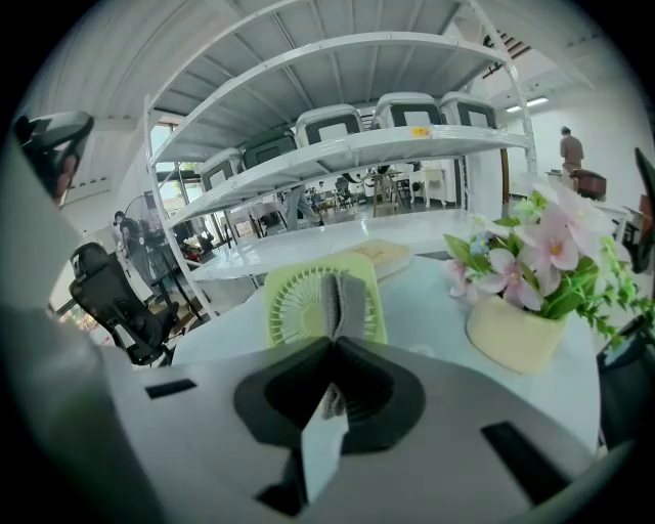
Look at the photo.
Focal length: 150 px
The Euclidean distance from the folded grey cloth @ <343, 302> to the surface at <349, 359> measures 4 centimeters.
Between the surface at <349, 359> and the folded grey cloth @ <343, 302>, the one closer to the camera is the surface at <349, 359>.
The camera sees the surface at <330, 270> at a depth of 17 centimeters.
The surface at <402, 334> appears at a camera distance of 20 centimeters.
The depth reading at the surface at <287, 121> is 83 centimeters.
